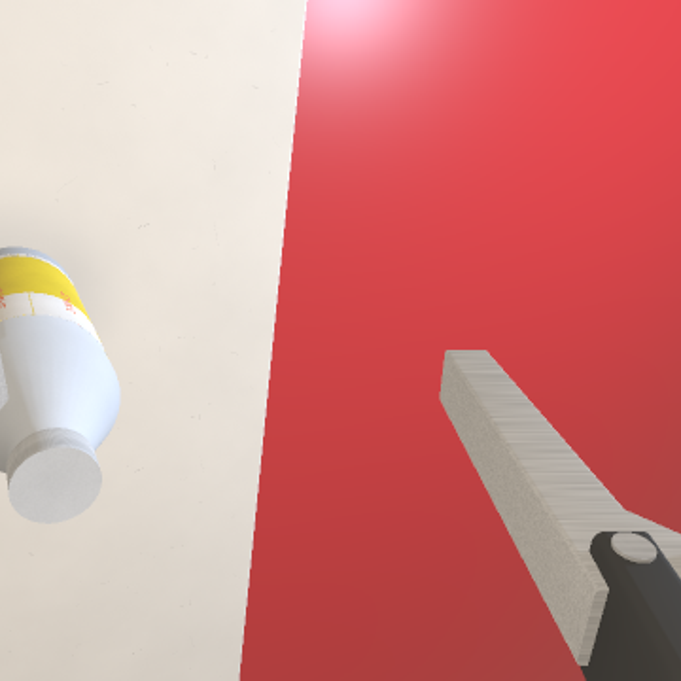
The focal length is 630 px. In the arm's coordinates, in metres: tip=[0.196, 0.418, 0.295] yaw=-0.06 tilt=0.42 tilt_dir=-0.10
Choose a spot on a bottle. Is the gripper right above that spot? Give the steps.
Bottle: at (40, 381)
Going straight down, the gripper lands at: (61, 178)
Offset right in the image ≈ -0.033 m
Offset up in the image ≈ -0.048 m
Image right, in the arm's axes = (cos(yaw), sin(yaw)) = (cos(-0.06), sin(-0.06)) = (0.998, -0.060)
Image up, in the arm's axes = (-sin(yaw), cos(yaw)) = (0.060, 0.998)
Move = offset right × image right + offset up × image up = -0.033 × (0.998, -0.060) + (-0.048) × (0.060, 0.998) = (-0.036, -0.046) m
New position = tip + move = (0.196, 0.418) + (-0.036, -0.046) = (0.160, 0.372) m
Distance to move = √((-0.036)² + (-0.046)²) = 0.058 m
Lined up (within 0.02 m)? 0.058 ≥ 0.02, so no
